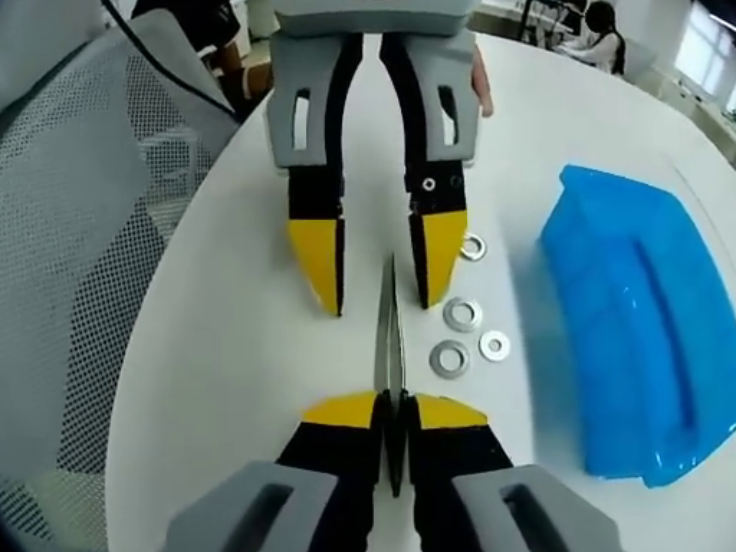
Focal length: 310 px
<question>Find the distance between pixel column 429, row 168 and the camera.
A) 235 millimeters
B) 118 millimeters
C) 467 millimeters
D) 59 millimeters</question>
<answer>B</answer>
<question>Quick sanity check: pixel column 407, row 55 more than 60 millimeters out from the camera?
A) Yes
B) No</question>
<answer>A</answer>
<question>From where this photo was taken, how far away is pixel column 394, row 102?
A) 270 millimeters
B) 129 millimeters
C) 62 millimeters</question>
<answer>A</answer>
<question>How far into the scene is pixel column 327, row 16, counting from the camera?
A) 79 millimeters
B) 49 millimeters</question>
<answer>A</answer>
